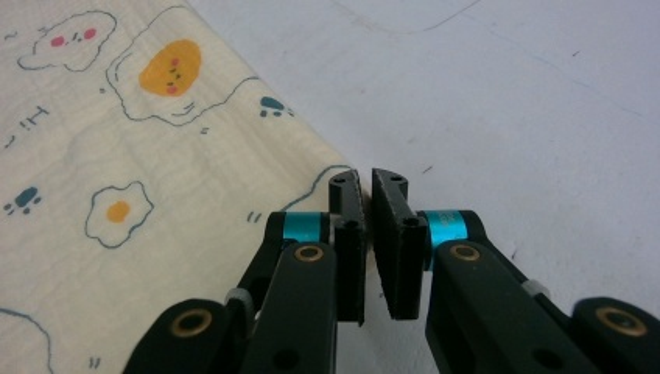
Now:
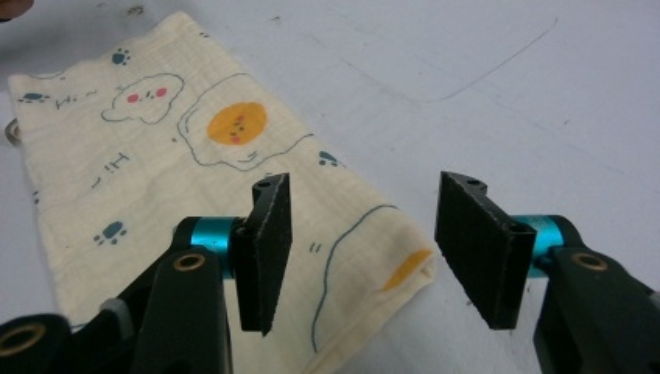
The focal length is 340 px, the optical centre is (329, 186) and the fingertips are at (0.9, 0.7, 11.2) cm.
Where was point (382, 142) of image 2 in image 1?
[351, 83]
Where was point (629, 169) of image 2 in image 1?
[649, 109]
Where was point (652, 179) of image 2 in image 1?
out of view
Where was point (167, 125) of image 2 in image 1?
[94, 73]
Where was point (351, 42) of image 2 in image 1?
out of view
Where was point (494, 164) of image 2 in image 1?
[484, 106]
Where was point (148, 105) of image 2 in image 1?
[75, 49]
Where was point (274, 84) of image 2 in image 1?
[231, 18]
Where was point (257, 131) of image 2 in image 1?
[193, 77]
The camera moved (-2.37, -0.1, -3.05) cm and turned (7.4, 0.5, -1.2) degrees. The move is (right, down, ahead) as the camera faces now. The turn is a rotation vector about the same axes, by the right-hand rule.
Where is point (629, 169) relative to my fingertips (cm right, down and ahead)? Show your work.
Match in image 1: (649, 109)
Lens distortion: small, but the shift is too small to rely on once the turn is undone
Depth: about 15.9 cm
Right of the camera: about 14.2 cm
Down from the camera: about -0.8 cm
Offset = (right, down, depth) - fingertips = (14.2, -0.8, 15.9) - (0.9, 0.7, 11.2) = (13.3, -1.5, 4.7) cm
If I closed now, would that point be between the fingertips? no
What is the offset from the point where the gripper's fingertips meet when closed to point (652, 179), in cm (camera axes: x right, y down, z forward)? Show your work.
Match in image 1: out of view, so can't triangulate
Depth: about 15.5 cm
Right of the camera: about 14.9 cm
Down from the camera: about -0.3 cm
Offset = (right, down, depth) - fingertips = (14.9, -0.3, 15.5) - (0.9, 0.7, 11.2) = (14.0, -1.0, 4.3) cm
If I closed now, would that point be between the fingertips? no
